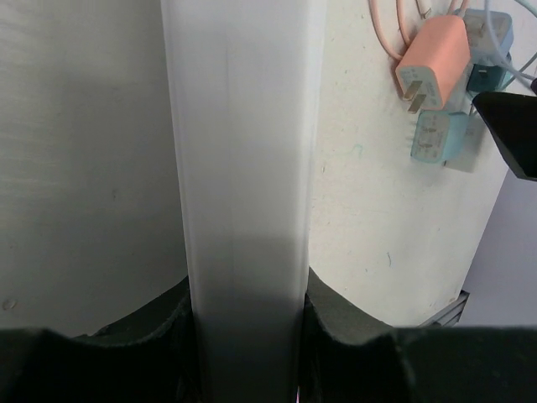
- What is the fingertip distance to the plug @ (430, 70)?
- approx. 0.160m
